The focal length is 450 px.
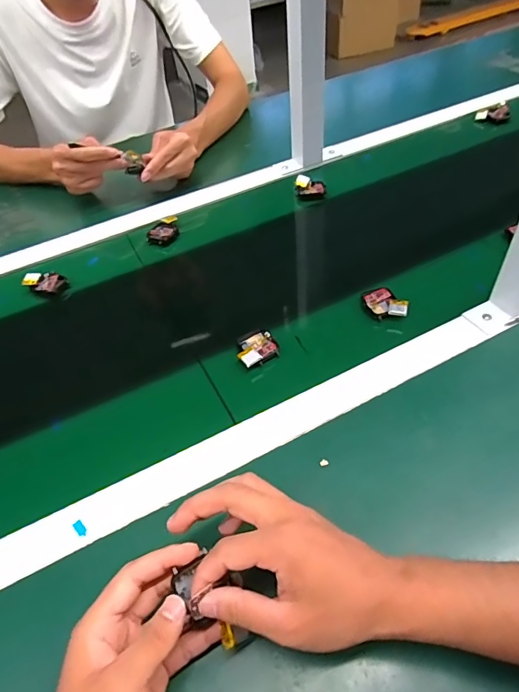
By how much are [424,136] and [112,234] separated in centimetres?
56.3

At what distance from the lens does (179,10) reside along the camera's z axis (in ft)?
2.712

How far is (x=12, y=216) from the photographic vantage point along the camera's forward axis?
0.753 metres

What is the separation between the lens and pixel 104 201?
0.809 m

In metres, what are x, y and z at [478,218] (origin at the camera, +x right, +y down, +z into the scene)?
(0.278, -0.161, 0.577)

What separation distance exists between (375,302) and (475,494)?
237mm

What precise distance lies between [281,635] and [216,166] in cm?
83.1

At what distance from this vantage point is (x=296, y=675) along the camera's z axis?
0.303m

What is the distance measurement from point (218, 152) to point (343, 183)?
27.3cm

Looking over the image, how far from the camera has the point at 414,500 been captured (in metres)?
0.377

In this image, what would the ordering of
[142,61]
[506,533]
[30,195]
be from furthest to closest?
[142,61], [30,195], [506,533]

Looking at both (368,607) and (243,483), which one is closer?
(368,607)

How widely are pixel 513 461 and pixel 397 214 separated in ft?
1.337

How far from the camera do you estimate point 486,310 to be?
0.508 m

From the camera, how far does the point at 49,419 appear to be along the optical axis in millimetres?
1173

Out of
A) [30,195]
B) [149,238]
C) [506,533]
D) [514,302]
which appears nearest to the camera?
[506,533]

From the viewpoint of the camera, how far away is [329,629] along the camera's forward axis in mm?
265

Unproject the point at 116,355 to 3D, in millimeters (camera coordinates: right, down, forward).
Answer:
(-371, 24, 1176)

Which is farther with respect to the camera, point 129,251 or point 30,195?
point 30,195

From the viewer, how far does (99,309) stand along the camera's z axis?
1.128m

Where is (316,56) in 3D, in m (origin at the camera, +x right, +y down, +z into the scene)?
(0.081, -0.412, 0.649)

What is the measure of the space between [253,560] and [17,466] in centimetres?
57.5

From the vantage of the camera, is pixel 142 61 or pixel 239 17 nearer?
pixel 142 61
